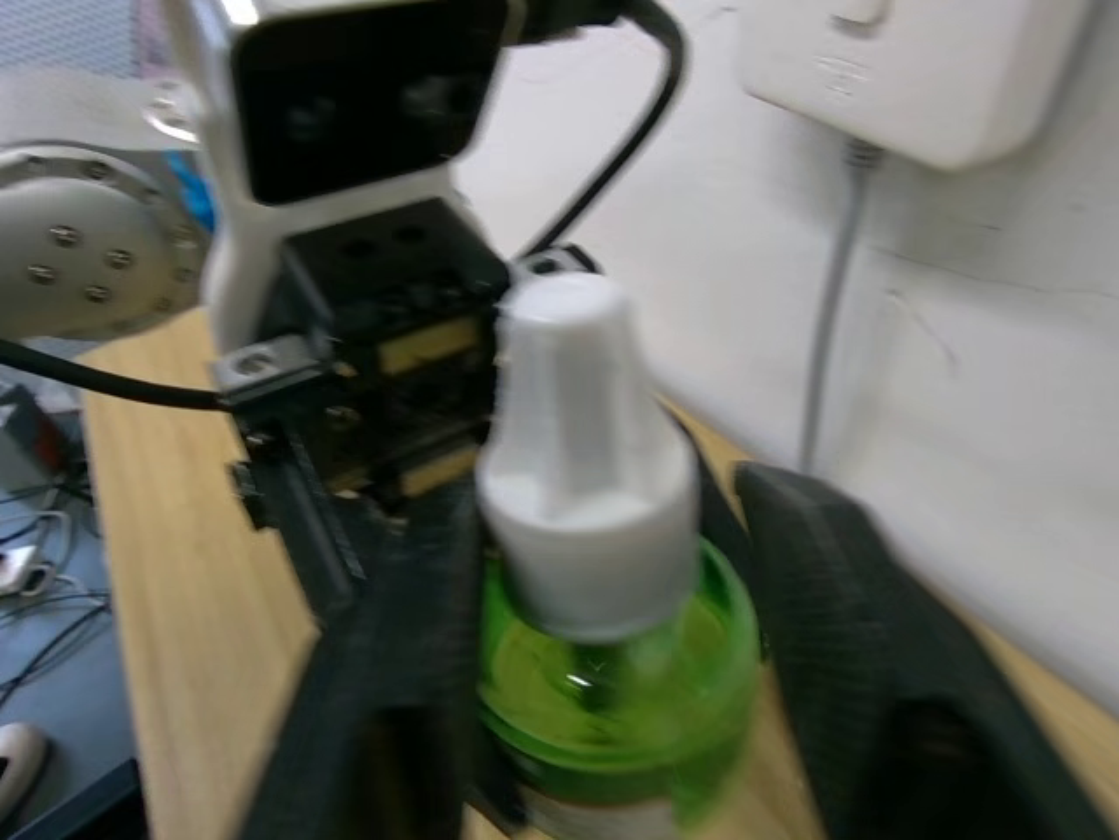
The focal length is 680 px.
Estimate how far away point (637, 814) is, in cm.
8.8
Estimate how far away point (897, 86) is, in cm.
16.3
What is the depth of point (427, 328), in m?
0.12
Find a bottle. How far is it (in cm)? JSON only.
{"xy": [619, 683], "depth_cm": 8.7}
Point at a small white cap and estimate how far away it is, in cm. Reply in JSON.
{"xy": [588, 476], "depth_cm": 7.5}
